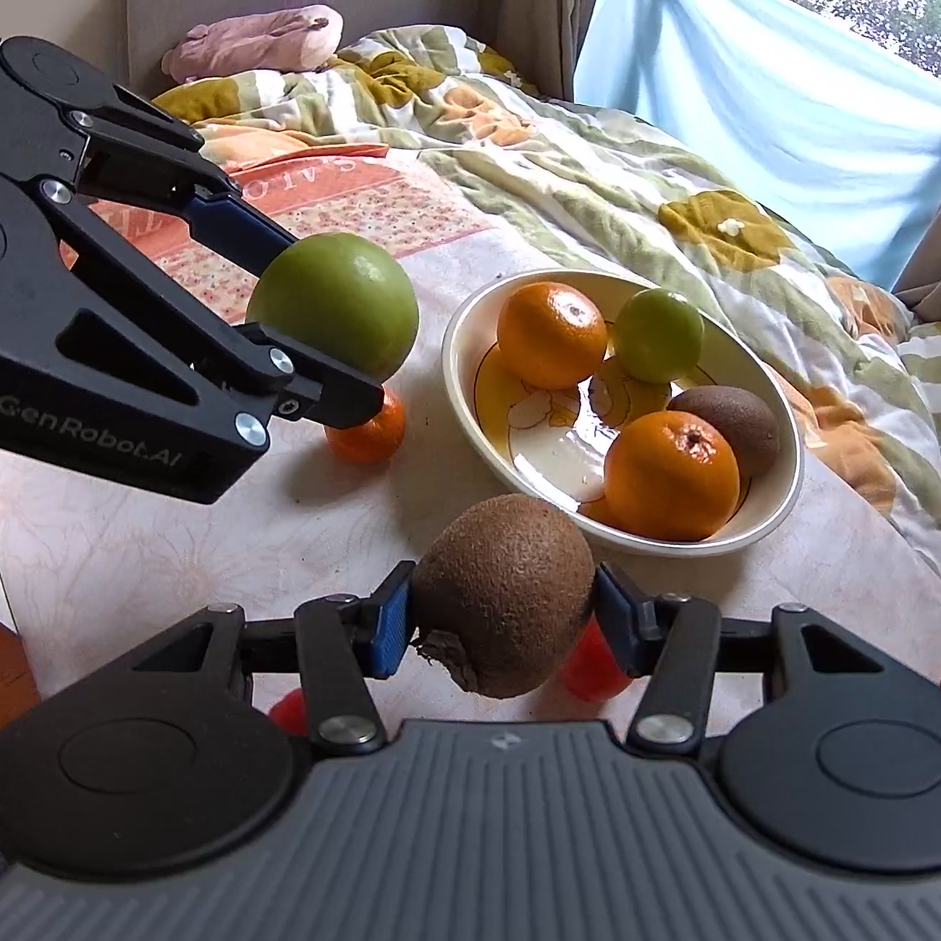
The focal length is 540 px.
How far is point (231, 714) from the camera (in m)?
0.055
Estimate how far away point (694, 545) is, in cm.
20.8
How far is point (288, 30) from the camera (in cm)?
84.4
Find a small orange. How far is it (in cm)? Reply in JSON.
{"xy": [550, 331], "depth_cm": 26.1}
